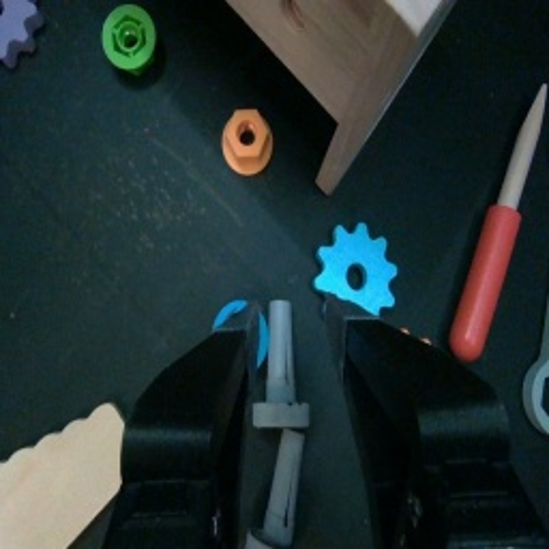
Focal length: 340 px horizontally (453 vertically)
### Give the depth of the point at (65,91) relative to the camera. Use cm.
24.0 centimetres.

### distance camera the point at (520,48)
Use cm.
It's about 25.6 centimetres away.

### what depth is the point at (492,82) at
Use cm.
Close to 25.2 centimetres.

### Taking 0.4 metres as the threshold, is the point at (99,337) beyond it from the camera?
No

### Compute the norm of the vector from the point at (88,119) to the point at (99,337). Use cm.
roughly 11.7 centimetres

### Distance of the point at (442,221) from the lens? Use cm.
23.9 centimetres.

